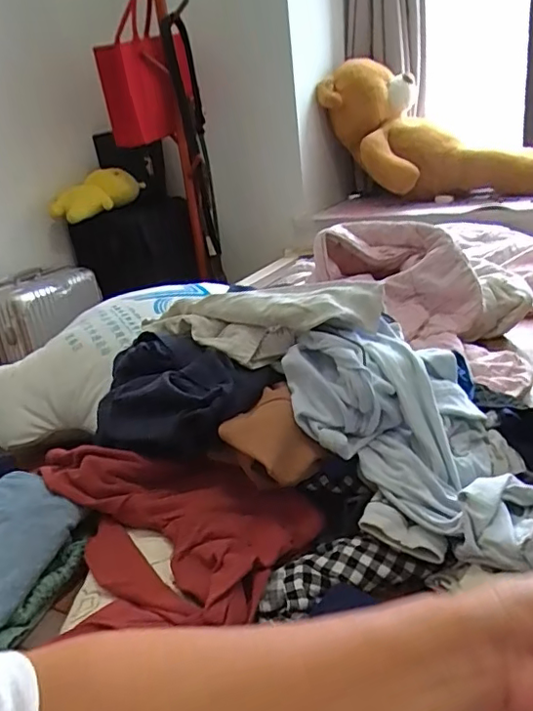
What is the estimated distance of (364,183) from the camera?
204.4 cm

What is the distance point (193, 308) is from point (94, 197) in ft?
3.742

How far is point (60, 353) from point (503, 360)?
70.7 centimetres

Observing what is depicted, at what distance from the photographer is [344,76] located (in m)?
1.691

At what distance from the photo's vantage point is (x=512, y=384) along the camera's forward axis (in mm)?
841

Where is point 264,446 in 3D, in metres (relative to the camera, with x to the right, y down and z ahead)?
(-0.003, 0.098, 0.590)

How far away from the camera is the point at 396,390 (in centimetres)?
60.0

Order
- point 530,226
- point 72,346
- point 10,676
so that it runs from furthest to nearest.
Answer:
1. point 530,226
2. point 72,346
3. point 10,676

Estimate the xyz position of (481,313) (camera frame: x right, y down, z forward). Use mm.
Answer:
(399, -77, 1015)

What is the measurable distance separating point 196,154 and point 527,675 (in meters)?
1.571

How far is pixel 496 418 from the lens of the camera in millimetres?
687

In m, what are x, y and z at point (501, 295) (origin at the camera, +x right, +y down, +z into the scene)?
(0.449, -0.115, 1.046)

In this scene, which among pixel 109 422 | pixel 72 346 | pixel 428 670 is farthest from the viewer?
pixel 72 346

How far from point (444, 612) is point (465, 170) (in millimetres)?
1690

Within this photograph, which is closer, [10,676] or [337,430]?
[10,676]

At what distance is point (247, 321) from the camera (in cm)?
70.6

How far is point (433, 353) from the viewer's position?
0.705 meters

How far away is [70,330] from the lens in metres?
0.909

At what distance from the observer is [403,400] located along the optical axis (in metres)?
0.602

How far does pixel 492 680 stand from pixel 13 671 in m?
0.218

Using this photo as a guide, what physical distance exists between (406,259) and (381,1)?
111.3cm

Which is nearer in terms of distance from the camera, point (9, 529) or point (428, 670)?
point (428, 670)
